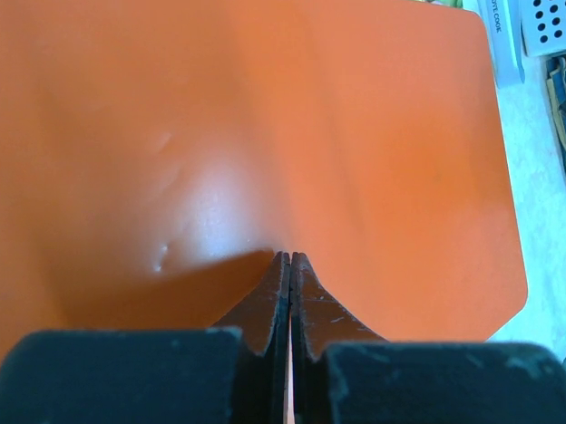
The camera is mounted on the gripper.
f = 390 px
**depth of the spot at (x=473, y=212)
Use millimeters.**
Approx. 231 millimeters

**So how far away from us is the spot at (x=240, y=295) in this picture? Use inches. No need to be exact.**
Approx. 5 inches

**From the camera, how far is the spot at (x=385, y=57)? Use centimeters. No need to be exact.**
Approx. 19 centimeters

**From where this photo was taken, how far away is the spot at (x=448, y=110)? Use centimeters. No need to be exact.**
Approx. 22 centimeters

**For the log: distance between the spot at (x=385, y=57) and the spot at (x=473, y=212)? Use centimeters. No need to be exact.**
Approx. 11 centimeters

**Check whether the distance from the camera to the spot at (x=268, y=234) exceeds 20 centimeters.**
Nope

